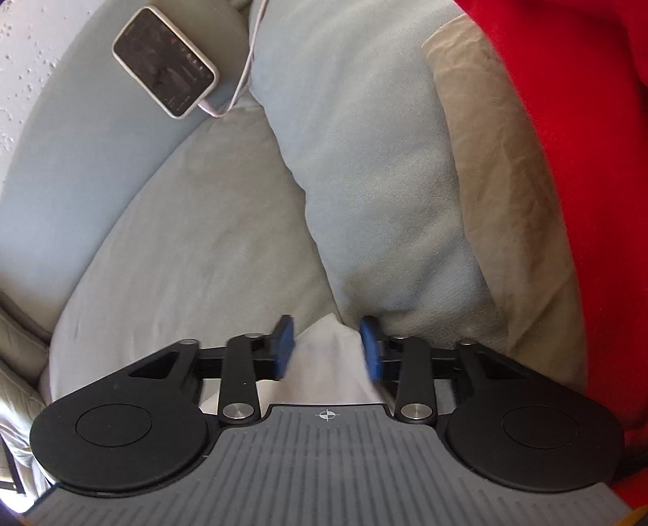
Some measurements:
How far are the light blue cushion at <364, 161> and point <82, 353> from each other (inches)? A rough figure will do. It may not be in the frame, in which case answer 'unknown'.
20 inches
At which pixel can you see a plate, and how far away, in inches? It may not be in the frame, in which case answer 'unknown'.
unknown
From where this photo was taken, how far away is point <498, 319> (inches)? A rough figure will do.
4 inches
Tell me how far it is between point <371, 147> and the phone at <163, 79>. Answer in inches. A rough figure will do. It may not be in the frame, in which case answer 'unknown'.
12 inches
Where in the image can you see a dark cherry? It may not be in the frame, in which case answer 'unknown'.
unknown
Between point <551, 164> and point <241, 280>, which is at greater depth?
point <241, 280>
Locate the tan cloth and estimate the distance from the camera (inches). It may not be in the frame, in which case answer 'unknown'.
<506, 202>, 3 inches
